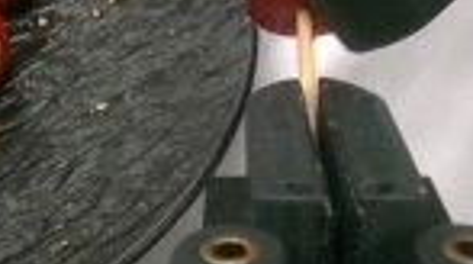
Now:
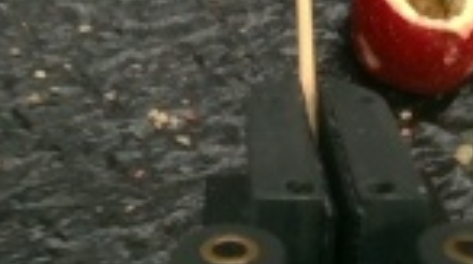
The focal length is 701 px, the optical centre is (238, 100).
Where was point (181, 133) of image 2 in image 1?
out of view
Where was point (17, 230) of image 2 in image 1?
out of view
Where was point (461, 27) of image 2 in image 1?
out of view
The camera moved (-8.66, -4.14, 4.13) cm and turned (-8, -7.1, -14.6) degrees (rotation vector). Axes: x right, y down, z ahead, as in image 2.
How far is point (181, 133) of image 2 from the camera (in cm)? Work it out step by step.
Same point in image 1: out of view, so can't triangulate
Depth ≈ 14.2 cm
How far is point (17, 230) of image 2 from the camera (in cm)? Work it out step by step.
Same point in image 1: out of view, so can't triangulate
Depth ≈ 12.0 cm
